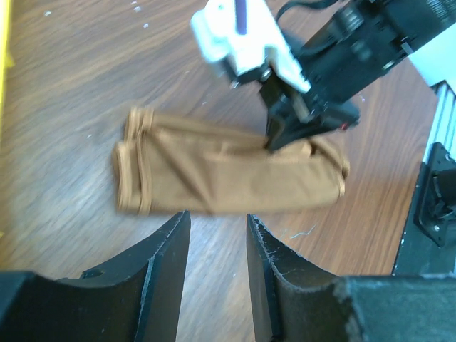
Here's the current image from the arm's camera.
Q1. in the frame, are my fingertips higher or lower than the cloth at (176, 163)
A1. Lower.

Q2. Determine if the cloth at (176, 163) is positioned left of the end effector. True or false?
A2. True.

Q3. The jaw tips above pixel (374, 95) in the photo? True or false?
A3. False.

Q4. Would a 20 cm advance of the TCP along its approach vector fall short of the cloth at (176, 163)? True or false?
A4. False.

